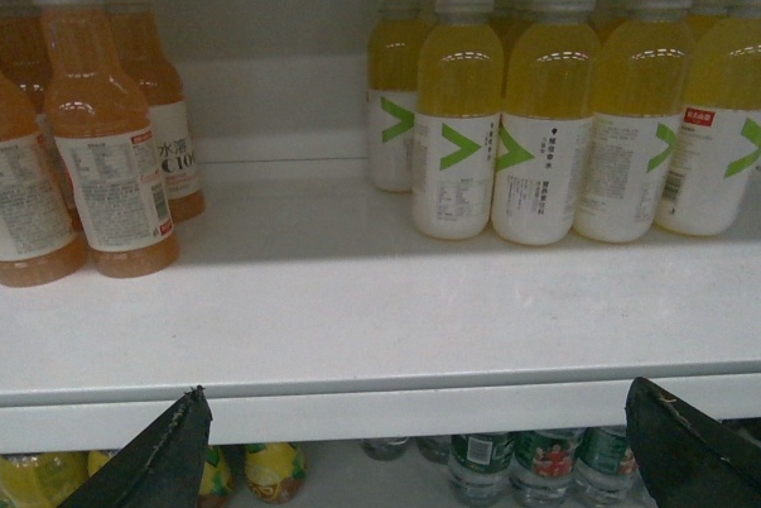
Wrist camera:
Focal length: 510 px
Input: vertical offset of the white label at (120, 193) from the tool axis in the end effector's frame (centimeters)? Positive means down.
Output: 4.5
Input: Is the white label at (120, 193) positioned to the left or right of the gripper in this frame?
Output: left
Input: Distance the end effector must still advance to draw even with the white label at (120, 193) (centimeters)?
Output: 26.3
